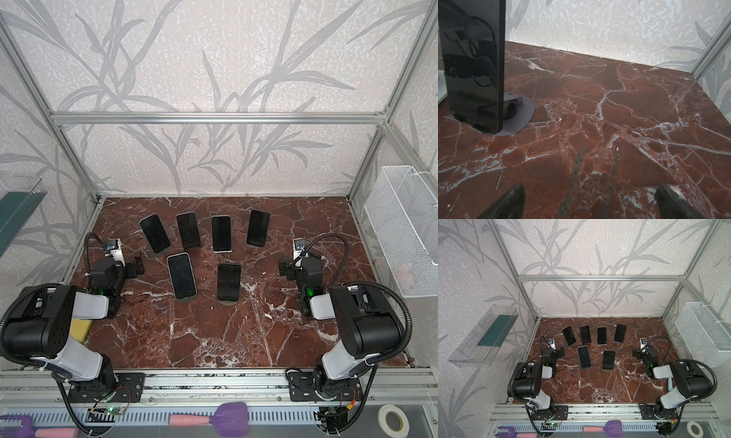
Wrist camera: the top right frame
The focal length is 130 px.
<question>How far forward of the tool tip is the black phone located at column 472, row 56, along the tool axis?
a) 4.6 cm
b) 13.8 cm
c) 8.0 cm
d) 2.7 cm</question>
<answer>c</answer>
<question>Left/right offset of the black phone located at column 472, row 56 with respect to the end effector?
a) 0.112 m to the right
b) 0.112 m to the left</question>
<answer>b</answer>
